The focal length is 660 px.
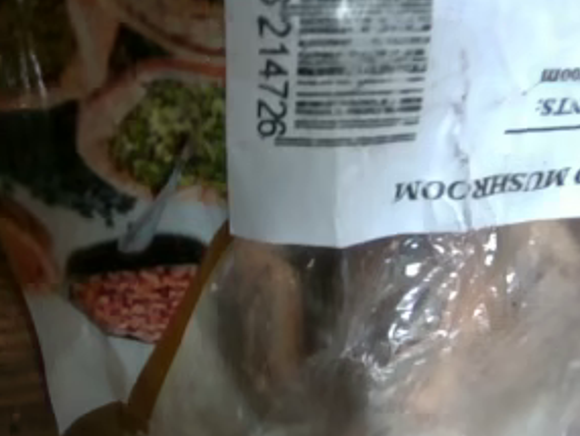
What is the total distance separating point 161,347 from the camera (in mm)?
87

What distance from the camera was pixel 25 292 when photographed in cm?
8.1

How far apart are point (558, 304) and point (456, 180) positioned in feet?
0.106

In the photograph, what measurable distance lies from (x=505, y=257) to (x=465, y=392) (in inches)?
0.92

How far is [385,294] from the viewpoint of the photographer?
9.2cm

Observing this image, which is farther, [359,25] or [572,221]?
[572,221]

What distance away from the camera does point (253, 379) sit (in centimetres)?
9.2

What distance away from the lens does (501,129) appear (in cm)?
8.7

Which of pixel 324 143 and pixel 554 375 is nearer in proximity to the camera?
pixel 324 143

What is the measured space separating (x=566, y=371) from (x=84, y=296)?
8.0 centimetres

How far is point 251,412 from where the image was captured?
0.094 m

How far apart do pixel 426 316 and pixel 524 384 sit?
0.088 ft

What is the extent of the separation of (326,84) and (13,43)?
3.4cm

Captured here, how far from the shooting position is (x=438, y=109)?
0.083 metres

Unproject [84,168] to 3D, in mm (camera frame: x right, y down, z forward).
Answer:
(-24, -6, 76)

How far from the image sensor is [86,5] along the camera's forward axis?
2.71 inches

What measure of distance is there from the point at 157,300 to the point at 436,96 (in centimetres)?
4.3

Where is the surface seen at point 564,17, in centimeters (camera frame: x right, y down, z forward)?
(3.4, -2.4, 8.4)

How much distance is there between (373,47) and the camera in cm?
7.7

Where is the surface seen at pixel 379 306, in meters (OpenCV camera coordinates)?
(0.012, 0.012, 0.092)

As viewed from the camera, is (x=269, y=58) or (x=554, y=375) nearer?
(x=269, y=58)
